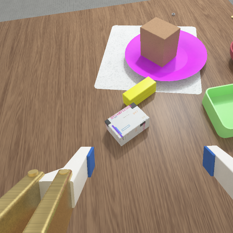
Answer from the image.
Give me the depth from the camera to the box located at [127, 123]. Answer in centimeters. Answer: 39.3 cm
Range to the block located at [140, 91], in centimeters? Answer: 43.6 cm
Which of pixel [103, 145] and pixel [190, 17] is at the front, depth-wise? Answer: pixel [103, 145]
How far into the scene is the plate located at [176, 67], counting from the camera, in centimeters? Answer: 50.6 cm
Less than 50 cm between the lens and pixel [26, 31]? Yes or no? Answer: no
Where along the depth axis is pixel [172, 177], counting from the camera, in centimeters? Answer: 35.7 cm
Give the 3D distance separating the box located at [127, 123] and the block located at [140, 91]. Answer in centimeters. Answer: 8.6 cm
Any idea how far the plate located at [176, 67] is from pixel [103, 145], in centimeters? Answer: 27.5 cm
